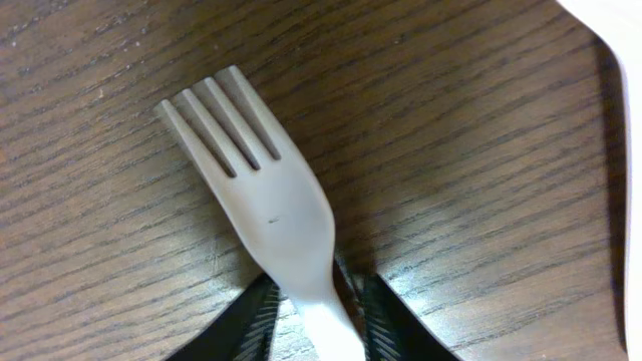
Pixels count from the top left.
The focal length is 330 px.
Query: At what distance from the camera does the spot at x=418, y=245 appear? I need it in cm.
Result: 9.1 cm
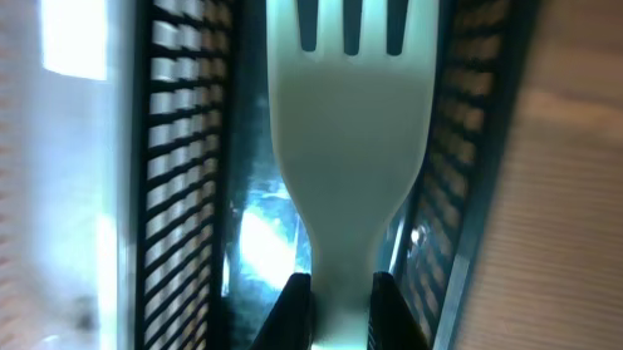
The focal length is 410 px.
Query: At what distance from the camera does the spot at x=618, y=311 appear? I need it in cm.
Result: 22.0 cm
